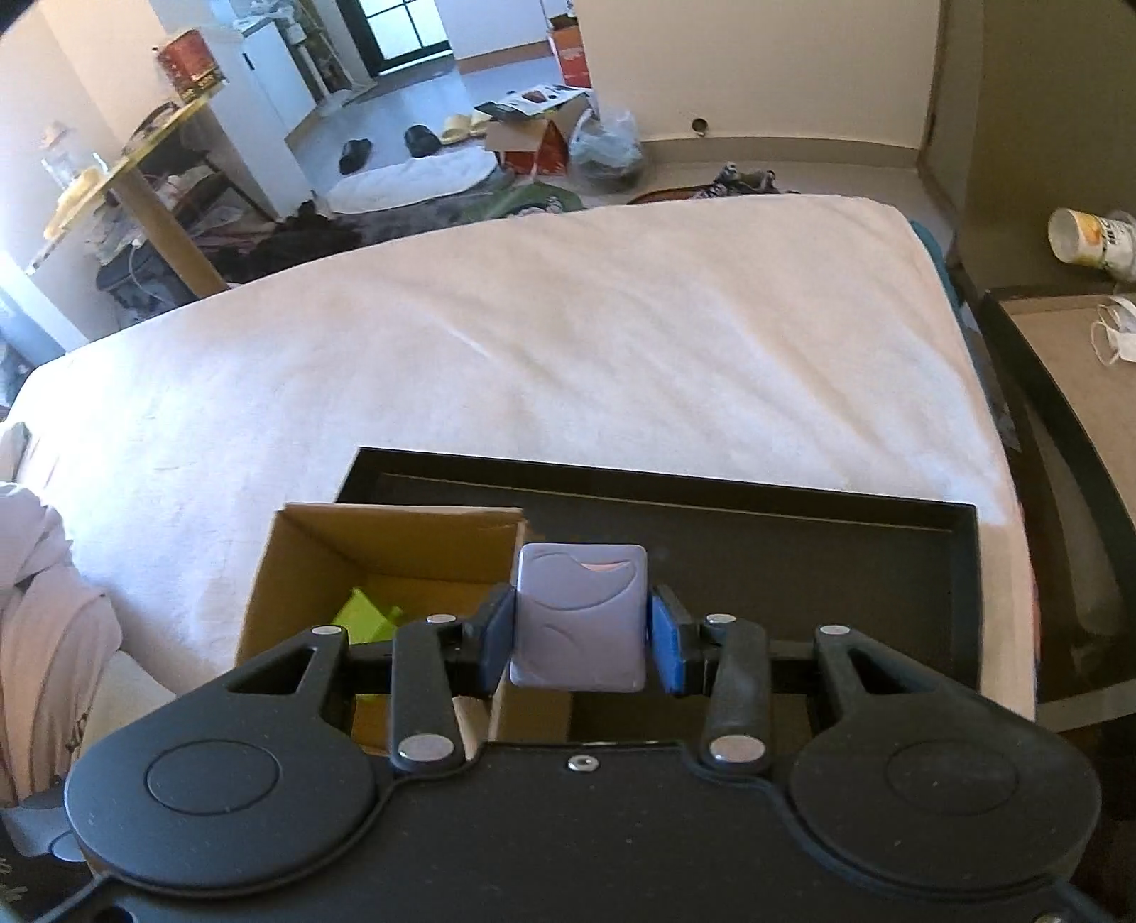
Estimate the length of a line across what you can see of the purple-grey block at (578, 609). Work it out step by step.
Actual size ≈ 3.8 cm
Edges: (576, 692), (581, 544)
Size in pixels = √((581 − 576)² + (692 − 544)²) = 148 px
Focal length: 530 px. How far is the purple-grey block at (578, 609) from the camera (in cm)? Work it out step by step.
Depth = focal length × actual size / size in pixels = 530 × 3.8 / 148 = 13.6 cm
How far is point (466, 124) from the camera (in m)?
1.495
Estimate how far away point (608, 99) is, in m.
1.071
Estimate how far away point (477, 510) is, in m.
0.224
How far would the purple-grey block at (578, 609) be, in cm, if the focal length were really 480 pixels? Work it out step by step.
Depth = focal length × actual size / size in pixels = 480 × 3.8 / 148 = 12.3 cm
